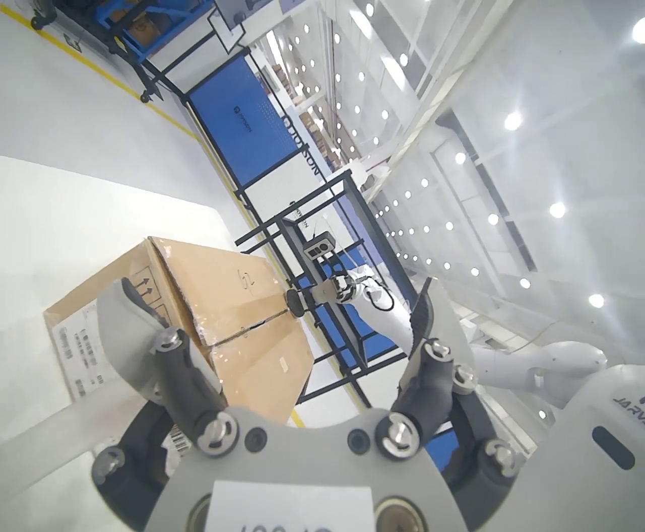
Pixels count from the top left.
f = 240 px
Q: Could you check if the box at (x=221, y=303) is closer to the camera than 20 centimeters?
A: No.
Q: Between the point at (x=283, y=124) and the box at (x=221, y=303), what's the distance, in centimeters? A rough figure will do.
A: About 342 centimeters, straight-line.
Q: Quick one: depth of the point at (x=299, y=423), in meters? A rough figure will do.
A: 1.79 meters, roughly.
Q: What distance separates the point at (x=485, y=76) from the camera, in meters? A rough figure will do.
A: The camera is 3.61 meters from the point at (x=485, y=76).
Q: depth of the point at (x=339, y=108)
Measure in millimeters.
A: Maybe 5342 millimeters.
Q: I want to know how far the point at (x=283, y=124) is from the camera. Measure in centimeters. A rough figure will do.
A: 308 centimeters or so.
